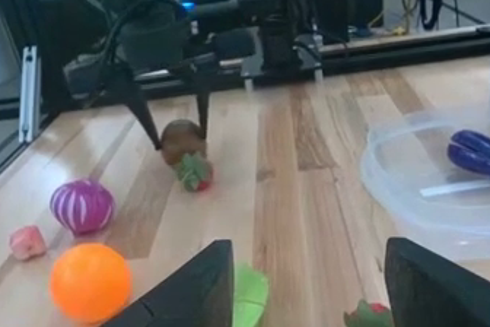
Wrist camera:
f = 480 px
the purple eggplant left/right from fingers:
6.7 inches to the right
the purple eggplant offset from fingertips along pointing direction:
11.3 inches
